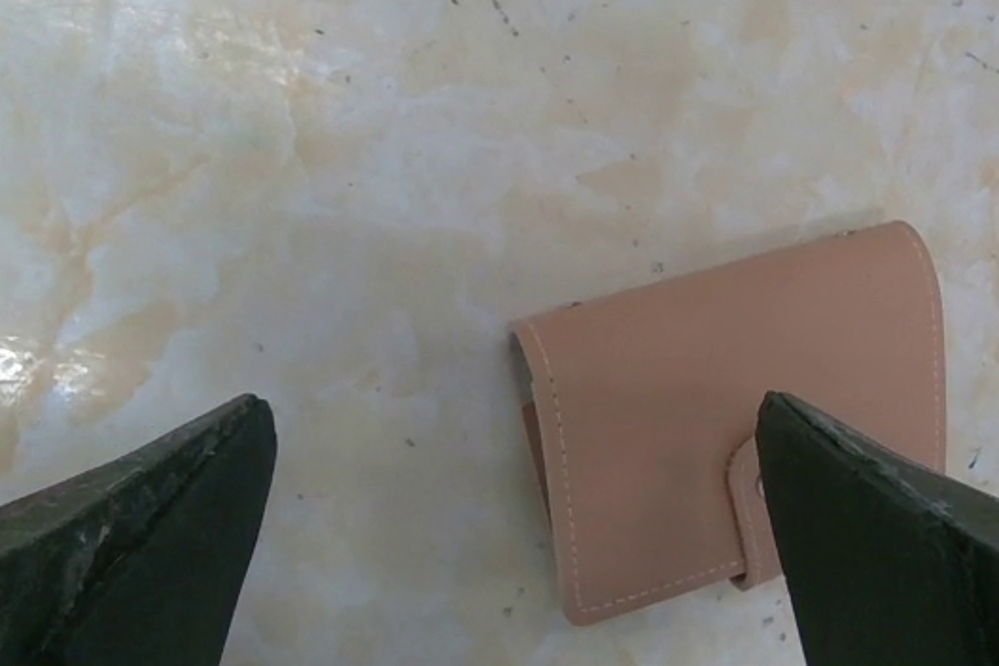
From the fingertips, how far forward (along the gripper axis) is the card holder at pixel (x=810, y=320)? A rough figure will do.
4 cm
How far must the arm move sideways so the gripper is aligned with the card holder? A rough figure will do.
Right: 7 cm
